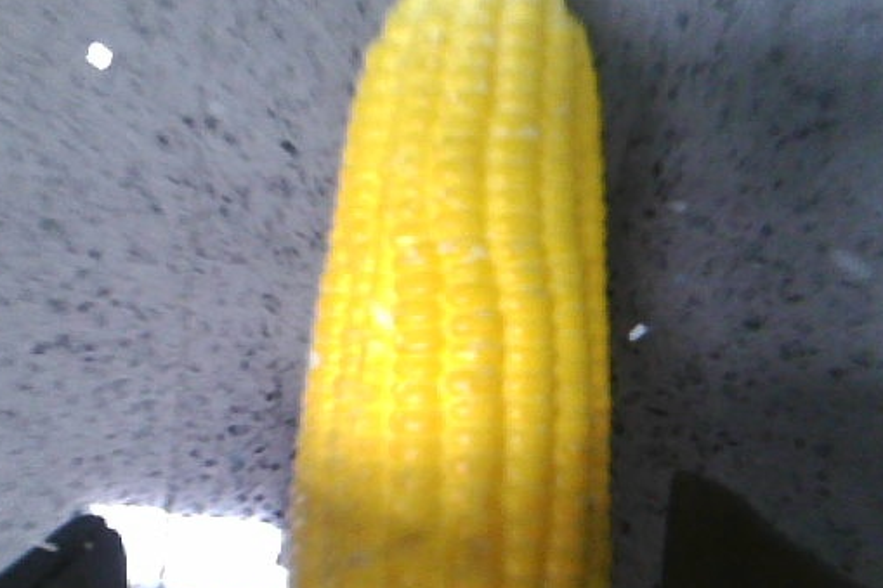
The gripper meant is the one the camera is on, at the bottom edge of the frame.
1. How much further along its pointing direction must the tool tip go to reach the level of the corn?
0.9 cm.
2. What's the gripper-frame vertical offset between the gripper's line and the corn?
A: up: 2.0 cm
B: down: 2.0 cm
A
